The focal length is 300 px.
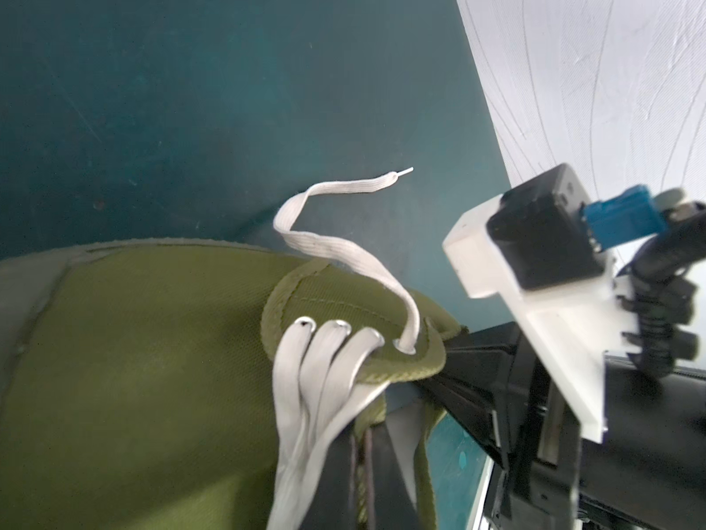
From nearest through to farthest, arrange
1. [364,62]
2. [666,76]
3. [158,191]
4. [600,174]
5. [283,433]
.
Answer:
[283,433]
[158,191]
[364,62]
[666,76]
[600,174]

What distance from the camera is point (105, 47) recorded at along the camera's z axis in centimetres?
11.4

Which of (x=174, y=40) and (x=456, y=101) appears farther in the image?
(x=456, y=101)

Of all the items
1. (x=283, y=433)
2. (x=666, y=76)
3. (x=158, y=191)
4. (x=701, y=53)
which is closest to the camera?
(x=283, y=433)

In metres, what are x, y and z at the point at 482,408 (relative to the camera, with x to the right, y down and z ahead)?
(0.070, 0.072, 0.160)

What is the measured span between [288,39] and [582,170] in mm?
440

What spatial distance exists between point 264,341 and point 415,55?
0.887ft

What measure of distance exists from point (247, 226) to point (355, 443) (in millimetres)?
110

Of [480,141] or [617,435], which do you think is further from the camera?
[480,141]

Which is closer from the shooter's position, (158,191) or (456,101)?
(158,191)

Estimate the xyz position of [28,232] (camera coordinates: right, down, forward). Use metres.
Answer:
(-0.108, -0.010, 0.100)

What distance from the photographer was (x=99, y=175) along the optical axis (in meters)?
0.113

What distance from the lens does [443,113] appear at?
0.294 metres

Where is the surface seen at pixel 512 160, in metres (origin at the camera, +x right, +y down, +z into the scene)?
(0.251, -0.153, 0.459)

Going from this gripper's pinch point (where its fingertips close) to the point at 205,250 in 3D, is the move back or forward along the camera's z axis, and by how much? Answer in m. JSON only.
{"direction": "forward", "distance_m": 0.035}

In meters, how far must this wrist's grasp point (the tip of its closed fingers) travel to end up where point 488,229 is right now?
0.076

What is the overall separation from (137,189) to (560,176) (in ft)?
0.516

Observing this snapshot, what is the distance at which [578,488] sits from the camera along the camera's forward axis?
13.6 cm

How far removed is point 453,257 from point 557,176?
0.139 feet

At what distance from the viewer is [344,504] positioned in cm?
6.2

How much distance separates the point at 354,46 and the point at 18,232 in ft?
0.680

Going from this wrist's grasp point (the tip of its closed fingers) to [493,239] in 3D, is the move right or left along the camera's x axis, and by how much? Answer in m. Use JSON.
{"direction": "right", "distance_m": 0.048}

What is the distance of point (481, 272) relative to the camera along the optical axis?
0.111 meters

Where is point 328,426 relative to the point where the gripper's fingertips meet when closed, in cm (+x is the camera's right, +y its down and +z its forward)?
(-0.8, -0.6, -1.3)

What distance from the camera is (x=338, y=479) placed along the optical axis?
0.067 metres

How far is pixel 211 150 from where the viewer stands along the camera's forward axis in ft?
0.461

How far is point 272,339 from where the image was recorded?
0.110m
